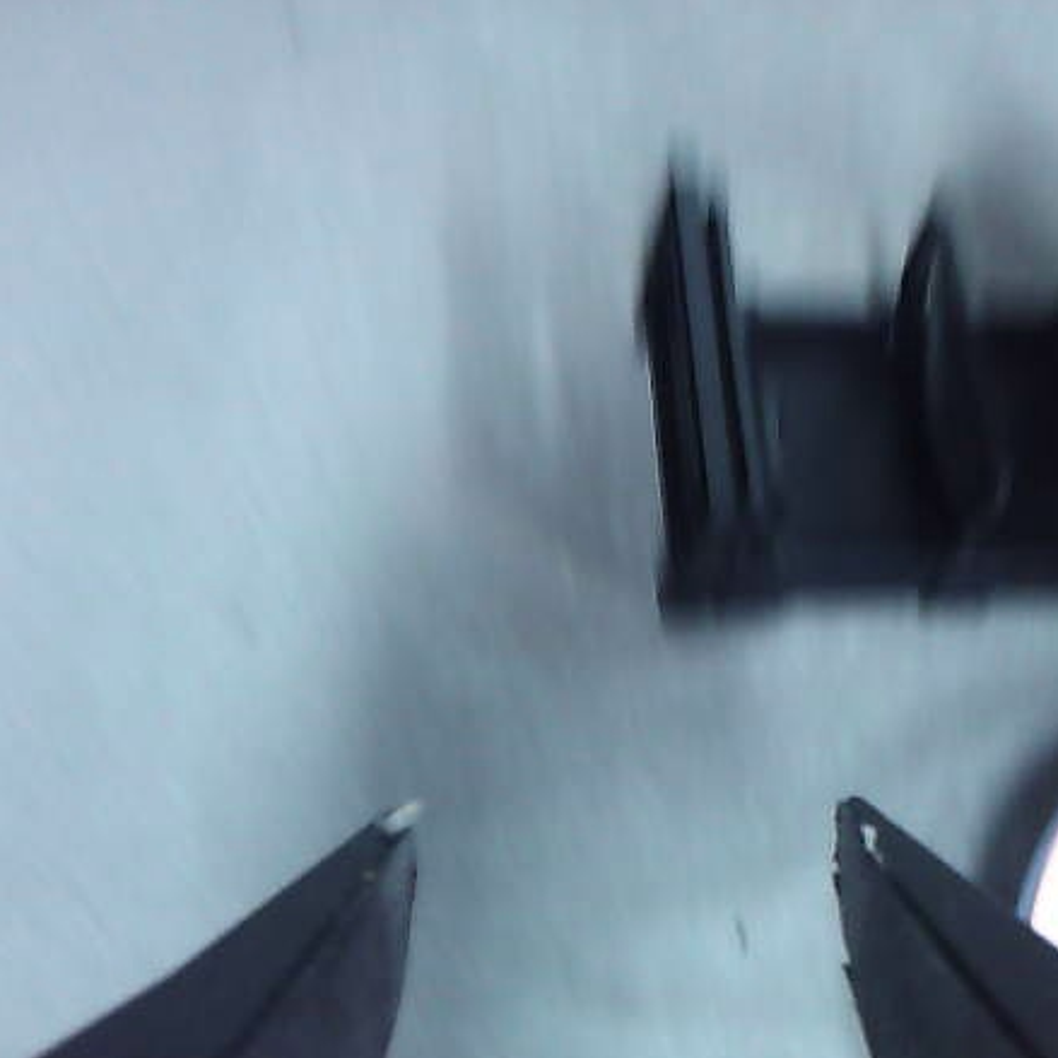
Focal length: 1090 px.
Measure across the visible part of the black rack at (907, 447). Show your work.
Physical span ≈ 12.6 cm
Opposite edges: (931, 216), (941, 596)
Span in pixels = sqrt((941 - 931)^2 + (596 - 216)^2) = 380 px
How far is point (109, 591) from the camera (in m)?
0.348
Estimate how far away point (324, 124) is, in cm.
43.7
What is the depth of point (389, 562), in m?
0.365
